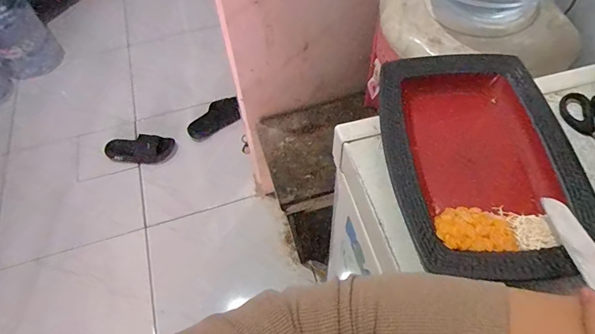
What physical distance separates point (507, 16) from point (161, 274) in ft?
4.042

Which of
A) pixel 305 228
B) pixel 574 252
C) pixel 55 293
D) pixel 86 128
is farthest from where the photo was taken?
pixel 86 128

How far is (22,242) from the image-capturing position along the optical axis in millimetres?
1302

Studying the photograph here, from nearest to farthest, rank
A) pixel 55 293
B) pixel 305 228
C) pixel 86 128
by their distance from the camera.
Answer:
pixel 305 228, pixel 55 293, pixel 86 128

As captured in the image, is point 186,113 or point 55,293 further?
point 186,113

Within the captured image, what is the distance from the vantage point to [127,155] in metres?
1.411

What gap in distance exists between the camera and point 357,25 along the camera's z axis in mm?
833

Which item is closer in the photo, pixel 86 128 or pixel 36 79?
pixel 86 128

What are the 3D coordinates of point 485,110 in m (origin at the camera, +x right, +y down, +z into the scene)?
(0.199, -0.060, 0.401)

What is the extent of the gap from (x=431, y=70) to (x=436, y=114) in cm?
5.2

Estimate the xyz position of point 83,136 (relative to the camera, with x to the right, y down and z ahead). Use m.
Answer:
(-0.833, -0.119, 1.473)

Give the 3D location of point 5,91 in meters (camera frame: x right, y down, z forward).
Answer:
(-1.254, -0.323, 1.623)

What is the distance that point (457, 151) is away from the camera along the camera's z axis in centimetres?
39.0

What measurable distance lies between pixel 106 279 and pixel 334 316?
1292 millimetres

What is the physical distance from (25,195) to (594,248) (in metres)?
1.701

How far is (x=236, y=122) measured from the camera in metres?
1.470

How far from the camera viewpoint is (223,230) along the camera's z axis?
131.9 cm

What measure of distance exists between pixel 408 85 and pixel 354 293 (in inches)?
9.31

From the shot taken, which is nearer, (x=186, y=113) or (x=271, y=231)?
(x=271, y=231)

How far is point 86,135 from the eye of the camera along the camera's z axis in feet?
4.863

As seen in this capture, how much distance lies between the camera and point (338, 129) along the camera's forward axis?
417mm

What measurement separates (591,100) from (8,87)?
2023mm

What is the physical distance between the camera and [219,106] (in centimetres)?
147.5
